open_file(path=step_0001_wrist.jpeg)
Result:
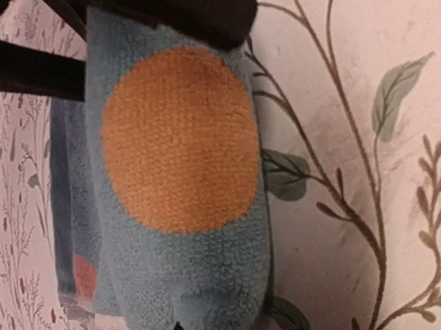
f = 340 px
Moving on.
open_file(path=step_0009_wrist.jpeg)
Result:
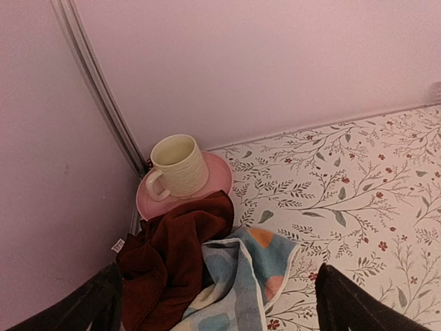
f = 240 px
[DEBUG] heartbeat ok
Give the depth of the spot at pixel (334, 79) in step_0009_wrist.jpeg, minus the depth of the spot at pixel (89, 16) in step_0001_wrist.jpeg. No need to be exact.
40 cm
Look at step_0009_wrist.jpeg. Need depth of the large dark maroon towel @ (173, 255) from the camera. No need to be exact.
30 cm
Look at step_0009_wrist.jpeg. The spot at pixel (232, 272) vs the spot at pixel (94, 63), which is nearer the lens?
the spot at pixel (232, 272)
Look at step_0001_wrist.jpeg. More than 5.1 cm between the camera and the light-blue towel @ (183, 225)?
yes
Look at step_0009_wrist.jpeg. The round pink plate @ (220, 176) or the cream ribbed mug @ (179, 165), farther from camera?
the round pink plate
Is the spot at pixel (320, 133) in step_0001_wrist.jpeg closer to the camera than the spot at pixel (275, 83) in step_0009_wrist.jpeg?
yes
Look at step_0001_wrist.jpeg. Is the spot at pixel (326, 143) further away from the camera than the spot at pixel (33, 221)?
no
